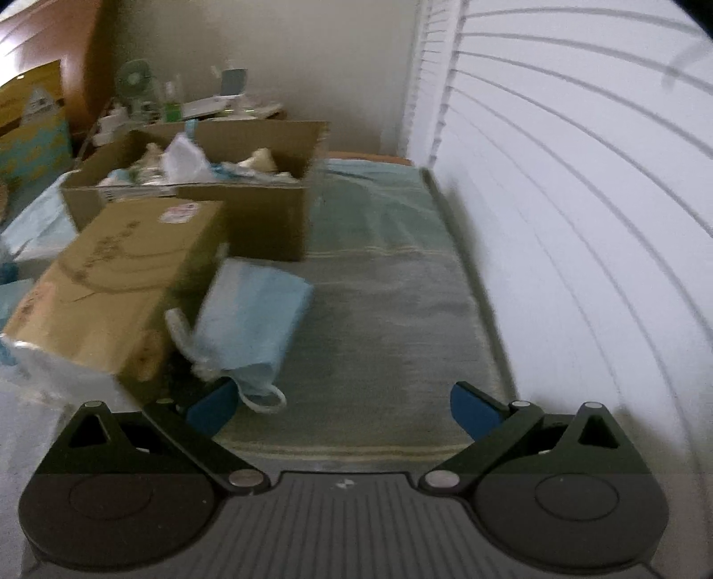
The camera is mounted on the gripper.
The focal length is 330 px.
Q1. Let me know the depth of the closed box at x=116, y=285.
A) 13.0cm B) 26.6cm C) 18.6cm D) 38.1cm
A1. A

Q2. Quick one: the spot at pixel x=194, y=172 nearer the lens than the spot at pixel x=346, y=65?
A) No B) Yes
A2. B

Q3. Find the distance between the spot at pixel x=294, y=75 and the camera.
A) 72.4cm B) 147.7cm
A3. A

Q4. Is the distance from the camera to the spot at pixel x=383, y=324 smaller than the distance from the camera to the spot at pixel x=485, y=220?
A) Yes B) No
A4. A

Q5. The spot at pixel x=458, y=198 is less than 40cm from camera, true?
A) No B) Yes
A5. B

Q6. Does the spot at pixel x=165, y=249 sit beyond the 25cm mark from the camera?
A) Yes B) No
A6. B

